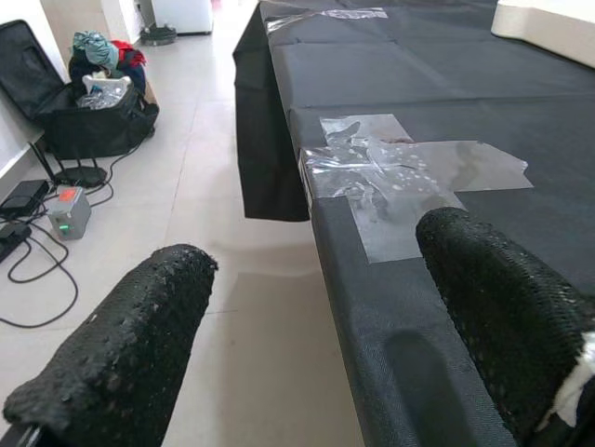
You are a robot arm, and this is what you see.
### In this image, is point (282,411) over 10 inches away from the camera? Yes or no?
yes

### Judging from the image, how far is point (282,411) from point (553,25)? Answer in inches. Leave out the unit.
32.1

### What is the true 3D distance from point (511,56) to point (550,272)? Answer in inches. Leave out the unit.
17.4

